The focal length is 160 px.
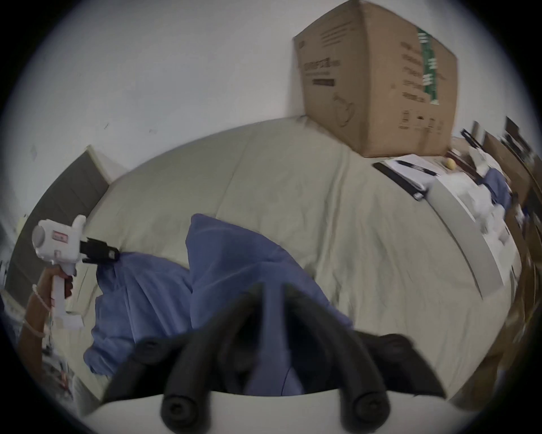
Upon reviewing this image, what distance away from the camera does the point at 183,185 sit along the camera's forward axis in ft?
1.443

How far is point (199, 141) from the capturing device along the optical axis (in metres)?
0.761

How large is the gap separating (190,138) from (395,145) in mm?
1011

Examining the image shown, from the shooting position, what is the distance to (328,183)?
0.337 meters

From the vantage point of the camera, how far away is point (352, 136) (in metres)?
0.434

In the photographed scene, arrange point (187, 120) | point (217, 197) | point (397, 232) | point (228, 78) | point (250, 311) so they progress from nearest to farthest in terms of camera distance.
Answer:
point (250, 311)
point (397, 232)
point (217, 197)
point (228, 78)
point (187, 120)

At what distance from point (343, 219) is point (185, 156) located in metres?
0.687

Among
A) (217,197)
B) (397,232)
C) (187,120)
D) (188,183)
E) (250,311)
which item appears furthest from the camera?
(187,120)

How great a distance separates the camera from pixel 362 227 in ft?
0.810

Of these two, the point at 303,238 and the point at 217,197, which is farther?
the point at 217,197

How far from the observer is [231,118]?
30.83 inches

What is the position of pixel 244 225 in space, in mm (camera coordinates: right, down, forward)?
(-49, 15, 289)

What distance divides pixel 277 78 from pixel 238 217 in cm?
83.6

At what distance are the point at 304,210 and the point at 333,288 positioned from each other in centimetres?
14.8

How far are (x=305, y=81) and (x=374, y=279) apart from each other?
2.935 feet

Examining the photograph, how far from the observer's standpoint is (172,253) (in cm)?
27.0

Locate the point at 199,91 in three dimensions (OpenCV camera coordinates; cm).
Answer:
(-38.6, -67.8, 63.8)

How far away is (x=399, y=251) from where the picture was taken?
20.3 cm

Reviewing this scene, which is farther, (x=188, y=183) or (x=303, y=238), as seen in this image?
(x=188, y=183)

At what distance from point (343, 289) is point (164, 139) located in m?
1.112

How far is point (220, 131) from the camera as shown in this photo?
816 mm

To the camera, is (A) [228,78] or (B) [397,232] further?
(A) [228,78]

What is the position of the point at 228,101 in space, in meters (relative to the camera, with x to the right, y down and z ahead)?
(-0.230, -0.634, 0.712)
